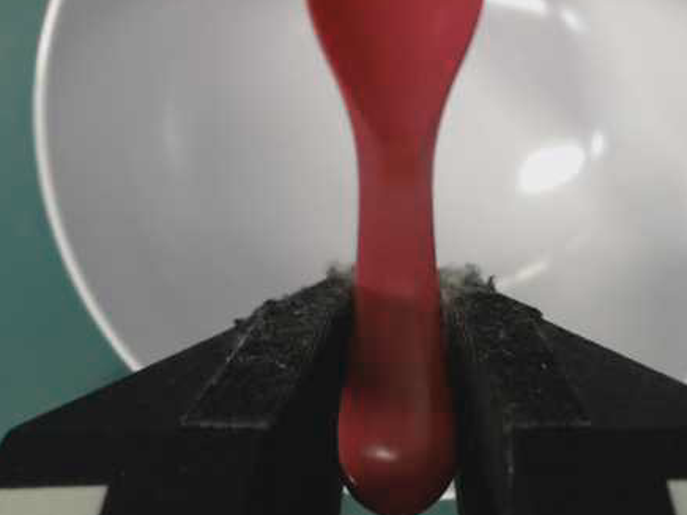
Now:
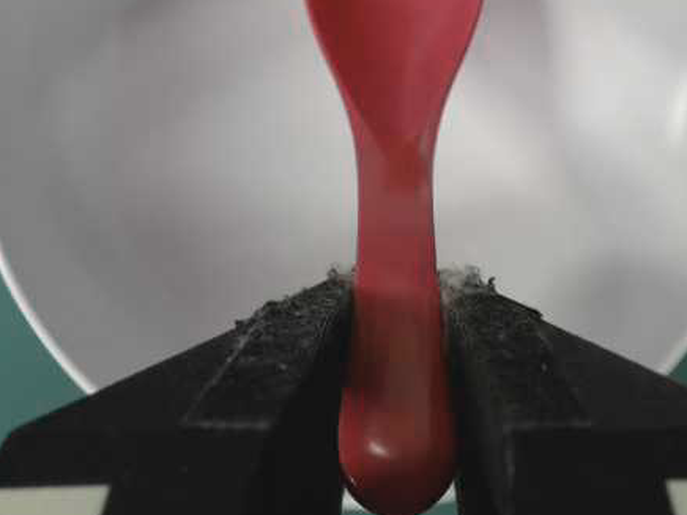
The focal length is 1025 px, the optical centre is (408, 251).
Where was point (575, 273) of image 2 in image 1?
[611, 283]
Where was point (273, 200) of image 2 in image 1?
[320, 193]
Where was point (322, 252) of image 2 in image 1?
hidden
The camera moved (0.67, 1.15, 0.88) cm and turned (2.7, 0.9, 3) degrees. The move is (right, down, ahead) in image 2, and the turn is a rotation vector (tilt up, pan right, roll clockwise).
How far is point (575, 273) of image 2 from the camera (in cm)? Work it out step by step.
In image 1: (611, 283)
Lens distortion: small
Without the rotation = (611, 283) rotated by (-2.7, -0.9, -3) degrees = (597, 321)
Shift in y = 321 - 273 = 48 px
Pixels from centre = 321 - 251 = 70 px
Depth = (focal length * move down - pixels from centre * move ahead) / shift = (1025 * 1.15 - 70 * 0.88) / 48 = (1178.75 - 61.6) / 48 = 1117.15 / 48 = 23.3 cm
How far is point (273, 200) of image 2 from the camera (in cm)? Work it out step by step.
In image 1: (320, 193)
Lens distortion: small
Without the rotation = (320, 193) rotated by (-2.7, -0.9, -3) degrees = (302, 246)
Shift in y = 246 - 200 = 46 px
Pixels from centre = 246 - 251 = -5 px
Depth = (focal length * move down - pixels from centre * move ahead) / shift = (1025 * 1.15 - (-5) * 0.88) / 46 = (1178.75 - (-4.4)) / 46 = 1183.15 / 46 = 25.7 cm
